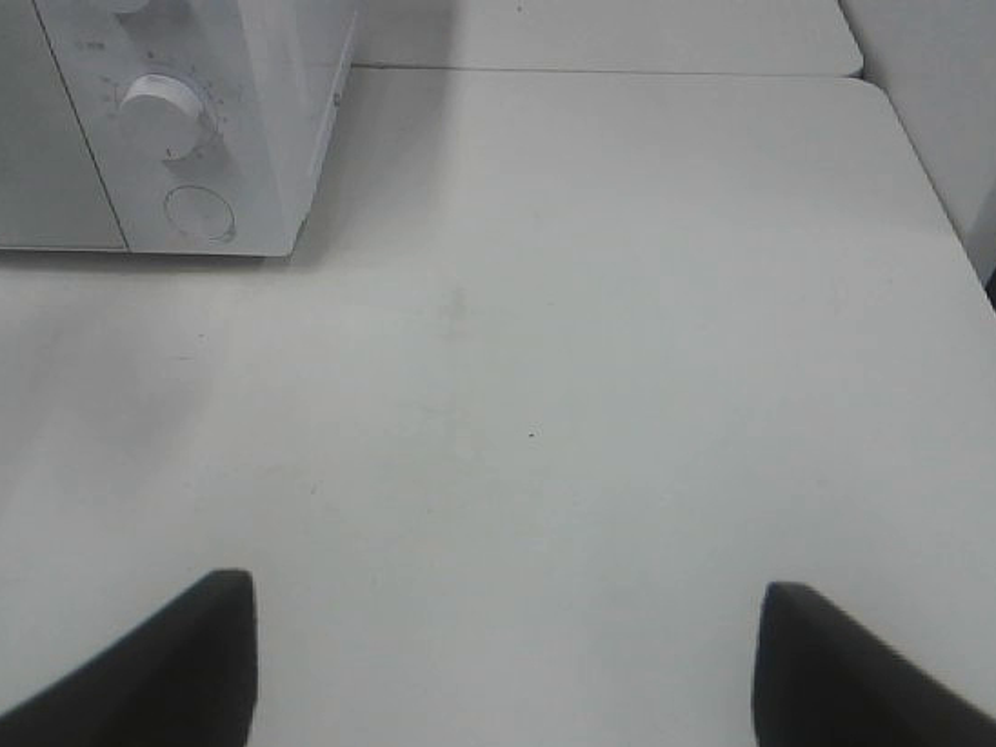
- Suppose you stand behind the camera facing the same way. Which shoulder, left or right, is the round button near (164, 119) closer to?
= left
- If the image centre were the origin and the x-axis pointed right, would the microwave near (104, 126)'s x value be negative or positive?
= negative
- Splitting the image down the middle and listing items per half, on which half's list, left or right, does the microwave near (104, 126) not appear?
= right
